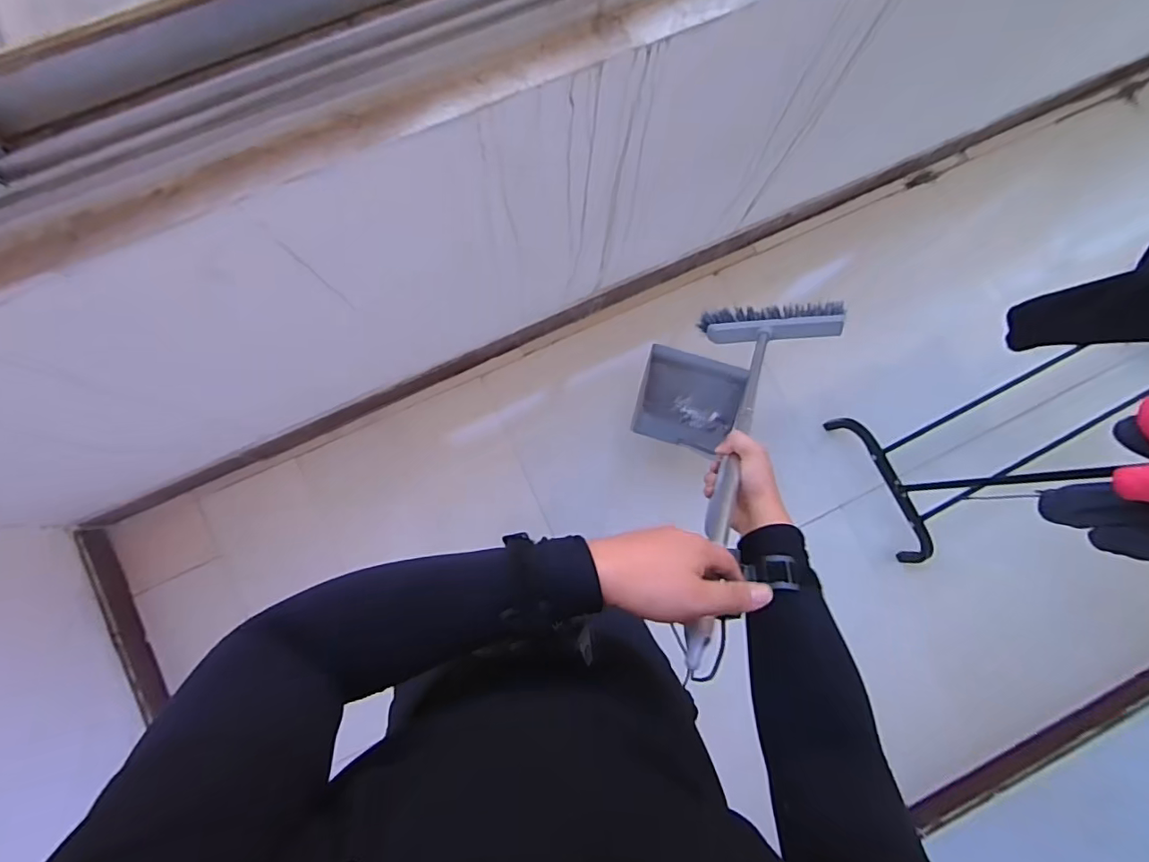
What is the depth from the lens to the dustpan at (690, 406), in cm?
131.3
